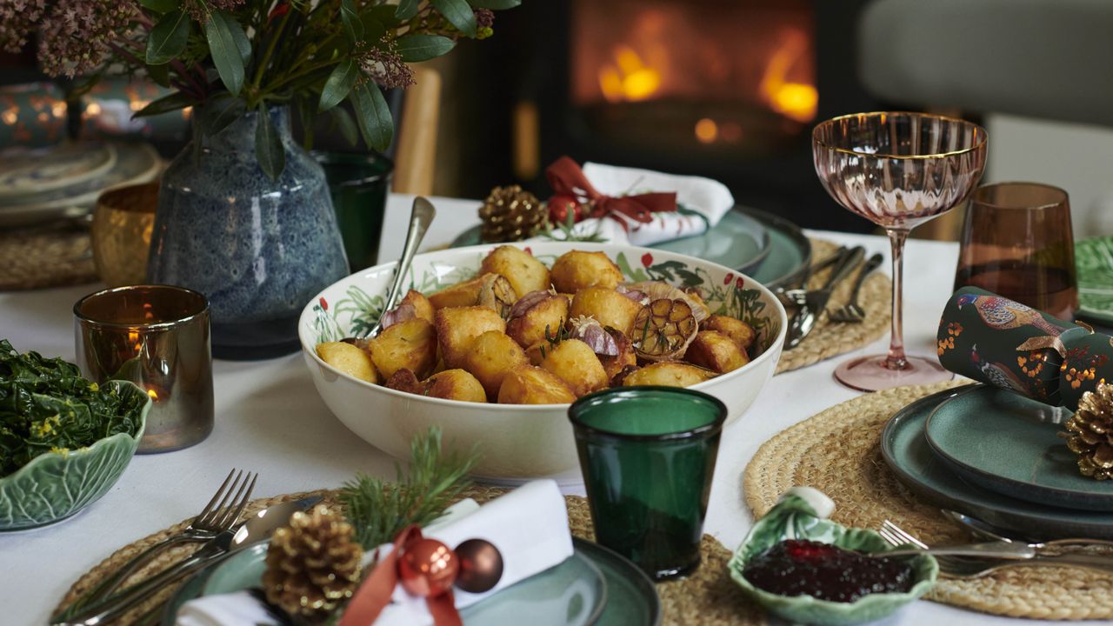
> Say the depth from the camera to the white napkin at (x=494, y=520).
Approx. 94.4 centimeters
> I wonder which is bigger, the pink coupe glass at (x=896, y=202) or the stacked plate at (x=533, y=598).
The stacked plate
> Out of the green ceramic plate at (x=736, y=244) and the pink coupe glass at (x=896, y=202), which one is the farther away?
The green ceramic plate
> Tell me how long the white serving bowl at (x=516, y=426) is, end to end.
Approx. 28.2 centimeters
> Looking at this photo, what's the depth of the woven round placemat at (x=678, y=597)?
Approx. 97.4 centimeters
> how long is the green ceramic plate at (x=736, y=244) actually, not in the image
Approx. 28.0 centimeters
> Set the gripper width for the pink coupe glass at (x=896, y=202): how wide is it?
Approx. 9.3 centimeters
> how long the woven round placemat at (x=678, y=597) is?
Approx. 35.9 centimeters
